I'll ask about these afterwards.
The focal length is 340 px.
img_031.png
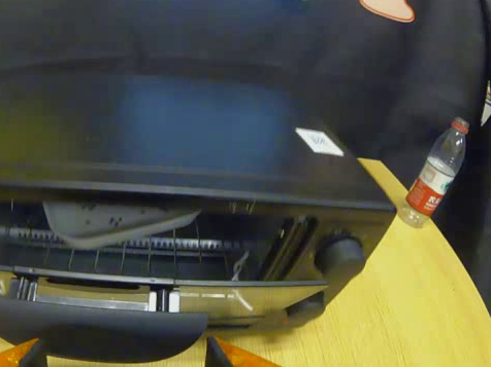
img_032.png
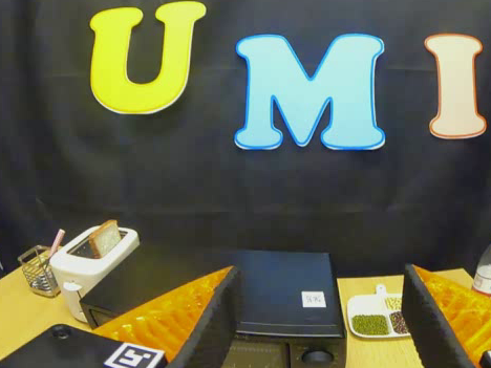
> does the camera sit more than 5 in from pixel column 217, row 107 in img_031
Yes
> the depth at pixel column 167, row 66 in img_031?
That's 23.7 in.
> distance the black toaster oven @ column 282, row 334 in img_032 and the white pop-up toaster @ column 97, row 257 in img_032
Approximately 15.6 in.
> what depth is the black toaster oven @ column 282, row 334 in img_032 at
About 13.7 in.
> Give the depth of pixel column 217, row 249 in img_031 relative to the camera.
Approximately 13.5 in.
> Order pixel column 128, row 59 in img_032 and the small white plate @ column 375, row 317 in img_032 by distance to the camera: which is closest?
The small white plate @ column 375, row 317 in img_032 is closer.
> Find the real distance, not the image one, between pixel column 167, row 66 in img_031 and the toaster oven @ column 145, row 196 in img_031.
That's roughly 20.3 in.
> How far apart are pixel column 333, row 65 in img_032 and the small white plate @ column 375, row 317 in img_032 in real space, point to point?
Approximately 25.7 in.
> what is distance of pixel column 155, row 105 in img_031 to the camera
Somewhere near 10.8 in.
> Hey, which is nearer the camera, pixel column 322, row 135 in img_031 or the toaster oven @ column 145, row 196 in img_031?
The toaster oven @ column 145, row 196 in img_031 sits closer.
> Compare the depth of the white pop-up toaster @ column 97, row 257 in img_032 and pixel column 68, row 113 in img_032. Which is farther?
The more distant is pixel column 68, row 113 in img_032.
